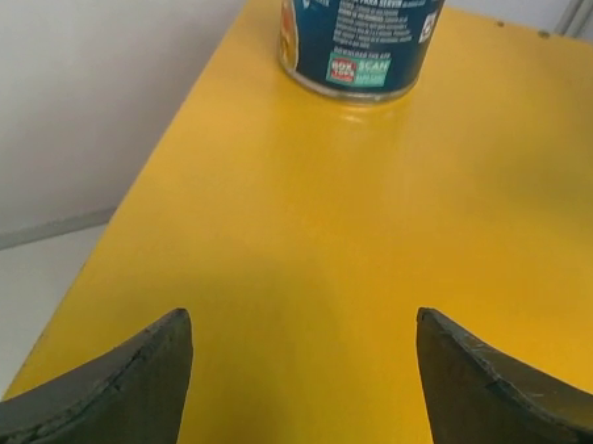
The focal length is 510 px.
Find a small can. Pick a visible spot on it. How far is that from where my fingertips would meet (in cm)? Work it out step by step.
Where the fingertips would meet: at (302, 322), depth ≈ 14.9 cm
Small can: at (363, 4), depth ≈ 23.6 cm
Forward = object depth - fingertip depth = 23.6 - 14.9 = 8.7 cm
Right of the fingertips ≈ 2.7 cm
Down from the fingertips ≈ -13.6 cm
Distance = √(forward² + right² + down²) = √(8.7² + 2.7² + (-13.6)²) = 16.4 cm
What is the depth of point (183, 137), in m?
0.24
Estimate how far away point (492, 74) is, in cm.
31.6
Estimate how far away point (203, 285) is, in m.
0.20
